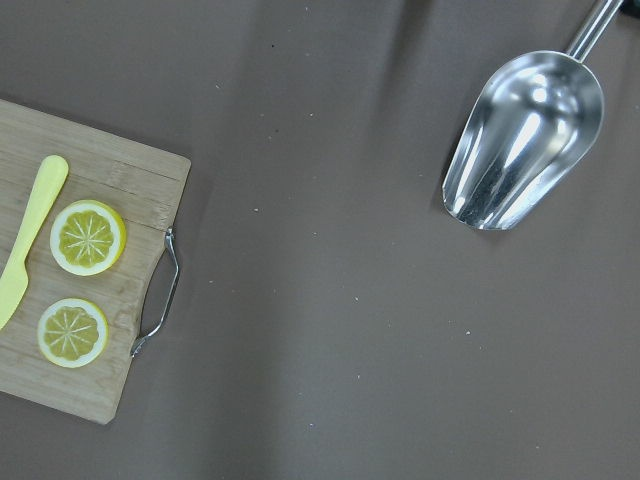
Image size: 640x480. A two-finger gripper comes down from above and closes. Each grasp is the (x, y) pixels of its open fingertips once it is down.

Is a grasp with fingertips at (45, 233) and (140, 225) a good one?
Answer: Yes

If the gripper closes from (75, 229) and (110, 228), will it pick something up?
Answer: No

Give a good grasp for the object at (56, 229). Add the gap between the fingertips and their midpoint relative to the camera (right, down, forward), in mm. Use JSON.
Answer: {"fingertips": [[90, 187], [97, 285]], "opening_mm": 83, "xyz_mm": [-190, -2, 387]}

